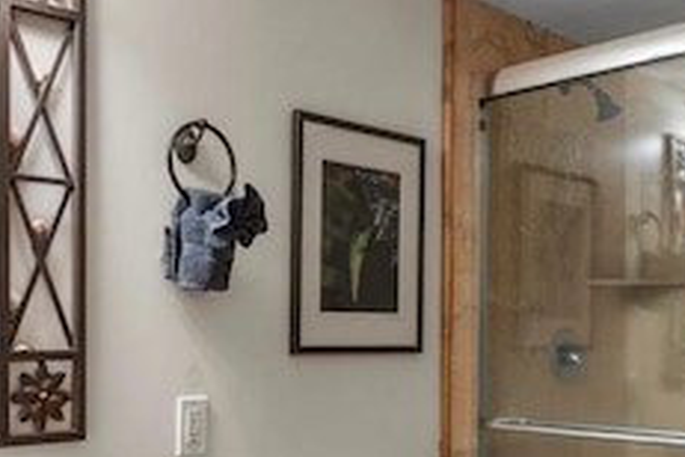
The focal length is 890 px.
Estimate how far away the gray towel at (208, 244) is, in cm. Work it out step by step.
Edge pixels: (205, 188), (205, 292)
Real size ≈ 20.3 cm
Size in the image = 292 - 188 = 104 px
Distance from the camera = focal length · real size / size in the image = 890 · 20.3 / 104 = 173.7 cm
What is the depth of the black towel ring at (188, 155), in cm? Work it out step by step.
Edge pixels: (185, 121), (185, 195)
Real size ≈ 15.1 cm
Size in the image = 195 - 121 = 74 px
Distance from the camera = focal length · real size / size in the image = 890 · 15.1 / 74 = 181.6 cm
